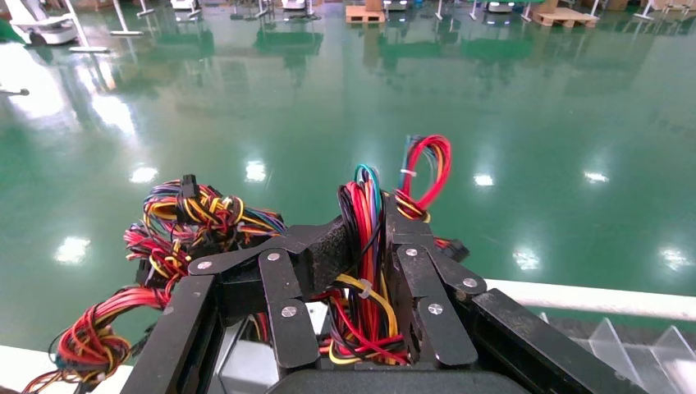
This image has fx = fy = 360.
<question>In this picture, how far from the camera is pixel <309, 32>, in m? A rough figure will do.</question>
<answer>Around 4.69 meters.</answer>
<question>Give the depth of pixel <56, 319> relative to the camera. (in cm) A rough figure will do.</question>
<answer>135 centimeters.</answer>
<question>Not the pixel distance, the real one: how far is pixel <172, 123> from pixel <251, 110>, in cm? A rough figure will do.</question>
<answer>Around 59 centimeters, point to point.</answer>
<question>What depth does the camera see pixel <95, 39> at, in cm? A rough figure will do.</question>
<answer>Depth: 437 centimeters.</answer>
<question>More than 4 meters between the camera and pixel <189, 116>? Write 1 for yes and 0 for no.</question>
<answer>0</answer>
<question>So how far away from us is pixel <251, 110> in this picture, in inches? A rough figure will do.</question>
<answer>114 inches or so.</answer>
